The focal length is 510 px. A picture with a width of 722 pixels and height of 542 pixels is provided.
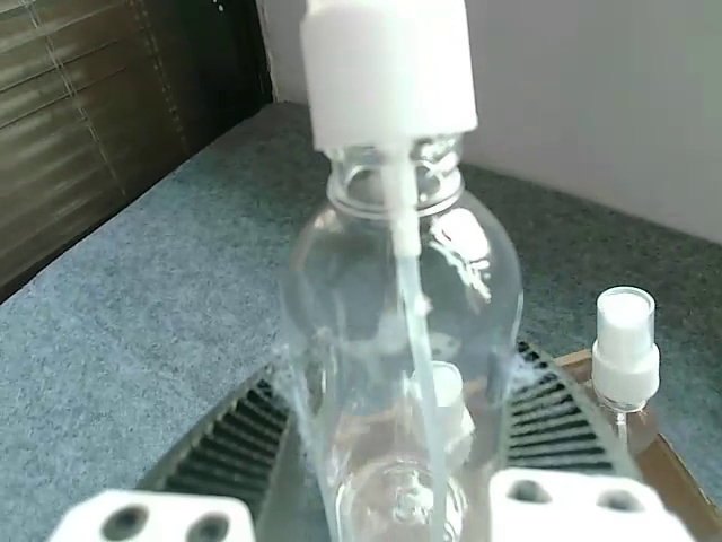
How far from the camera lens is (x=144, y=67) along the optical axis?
471 millimetres

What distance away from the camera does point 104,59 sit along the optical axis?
17.32 inches

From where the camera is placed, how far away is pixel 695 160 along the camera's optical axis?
356 millimetres

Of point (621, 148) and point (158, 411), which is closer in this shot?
point (158, 411)

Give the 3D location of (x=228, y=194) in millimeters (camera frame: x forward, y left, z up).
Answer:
(468, 121, 68)

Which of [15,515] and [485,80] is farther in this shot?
[485,80]

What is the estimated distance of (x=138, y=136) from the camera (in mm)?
491

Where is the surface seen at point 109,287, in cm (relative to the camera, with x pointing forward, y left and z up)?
(40.2, 19.7, -1.4)

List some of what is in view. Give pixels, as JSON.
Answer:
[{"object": "spray-topped bottle", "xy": [394, 282]}]

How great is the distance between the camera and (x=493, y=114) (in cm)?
42.7

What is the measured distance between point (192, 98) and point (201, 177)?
0.10 meters

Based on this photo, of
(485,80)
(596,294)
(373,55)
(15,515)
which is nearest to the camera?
(373,55)

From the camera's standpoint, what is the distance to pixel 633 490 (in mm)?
77

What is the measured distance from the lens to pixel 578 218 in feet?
1.35

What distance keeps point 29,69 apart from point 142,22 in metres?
0.11

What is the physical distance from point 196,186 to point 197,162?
40 millimetres

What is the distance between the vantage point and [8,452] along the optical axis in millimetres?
317

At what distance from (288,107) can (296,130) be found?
4.6cm
